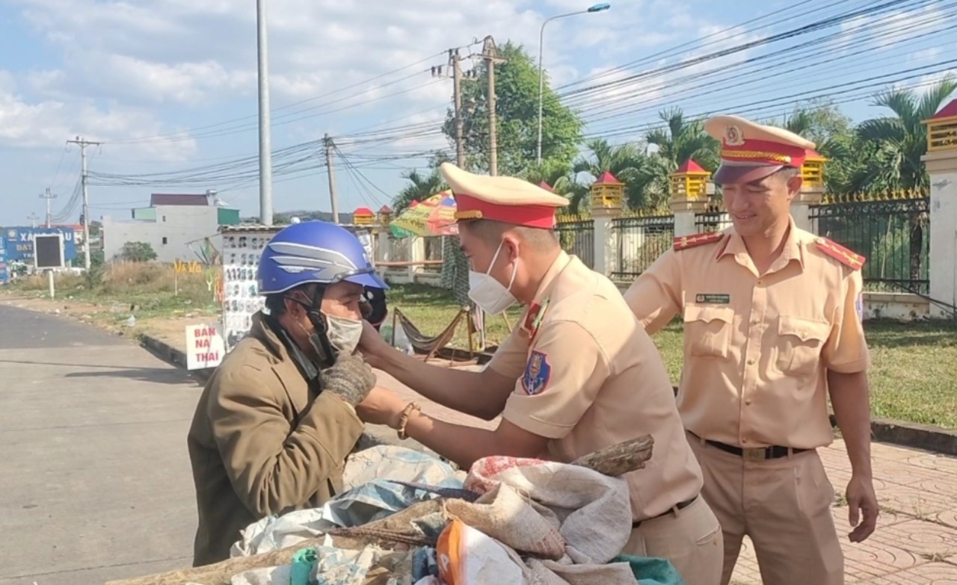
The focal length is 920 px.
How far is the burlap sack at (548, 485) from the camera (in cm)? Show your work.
Edge pixels: (464, 481), (630, 534)
Actual size ≈ 32.4 cm
Apparent size = sqrt((630 - 464)^2 + (534 - 481)^2) = 174 px
Depth = focal length * actual size / apparent size = 920 * 32.4 / 174 = 171.3 cm
